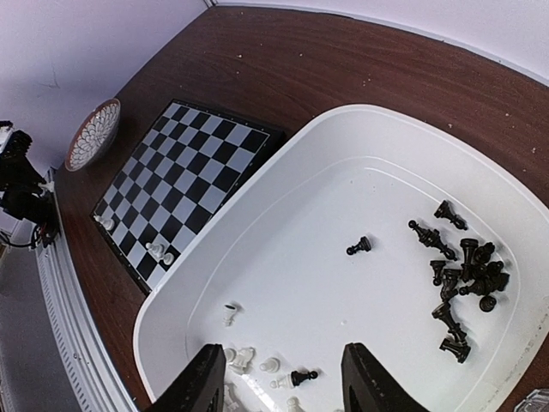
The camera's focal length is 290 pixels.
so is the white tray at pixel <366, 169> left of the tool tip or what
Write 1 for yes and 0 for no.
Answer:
0
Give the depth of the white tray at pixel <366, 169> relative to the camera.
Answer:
Roughly 315 mm from the viewpoint.
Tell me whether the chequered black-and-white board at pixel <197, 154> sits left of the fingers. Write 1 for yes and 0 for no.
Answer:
1
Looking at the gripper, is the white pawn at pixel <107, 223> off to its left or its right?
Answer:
Hmm, left.
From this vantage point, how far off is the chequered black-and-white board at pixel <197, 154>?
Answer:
Close to 413 mm.
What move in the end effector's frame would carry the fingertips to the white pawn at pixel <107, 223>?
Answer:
It's 287 mm left, 114 mm down and 314 mm forward in the gripper's frame.
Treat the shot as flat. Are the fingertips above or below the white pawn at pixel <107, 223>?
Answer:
The fingertips appear below the white pawn at pixel <107, 223> in the shot.
